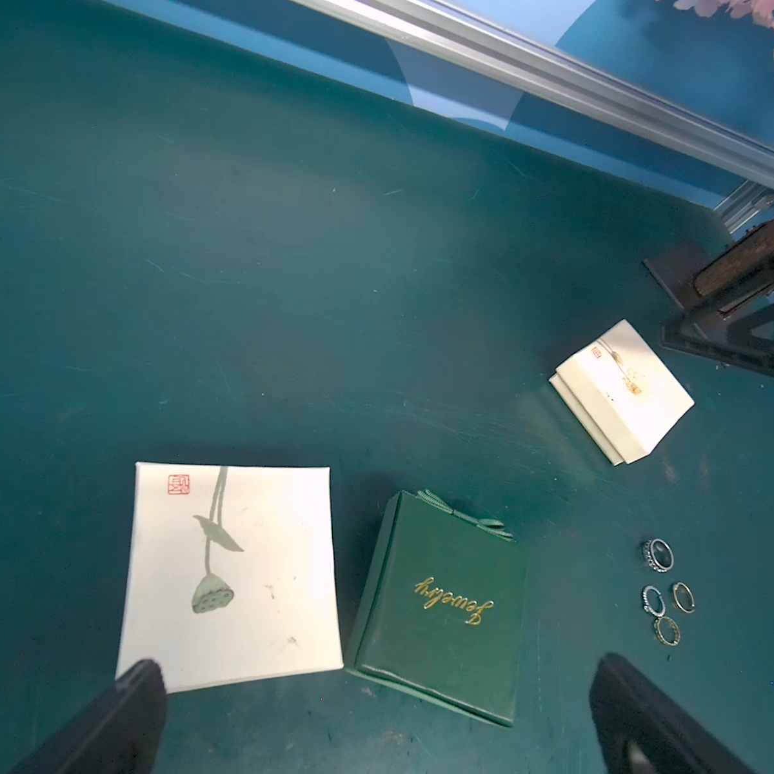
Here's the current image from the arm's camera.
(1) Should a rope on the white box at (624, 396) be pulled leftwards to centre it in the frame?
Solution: yes
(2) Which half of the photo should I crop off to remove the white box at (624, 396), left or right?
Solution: right
